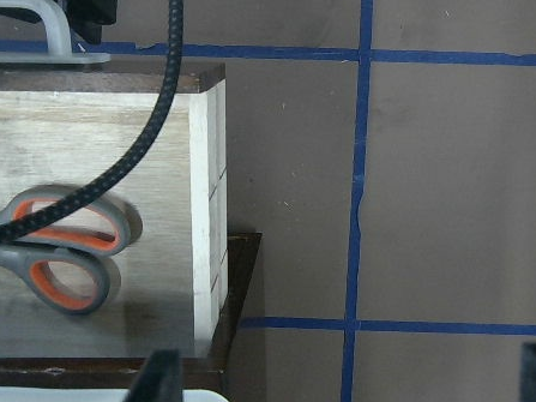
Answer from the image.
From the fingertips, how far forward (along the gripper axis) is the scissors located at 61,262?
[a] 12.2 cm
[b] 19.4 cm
b
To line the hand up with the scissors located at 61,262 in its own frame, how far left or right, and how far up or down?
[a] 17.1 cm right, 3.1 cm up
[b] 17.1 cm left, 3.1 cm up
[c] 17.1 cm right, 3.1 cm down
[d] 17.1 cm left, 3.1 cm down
d
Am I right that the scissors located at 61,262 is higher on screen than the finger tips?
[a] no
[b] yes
b
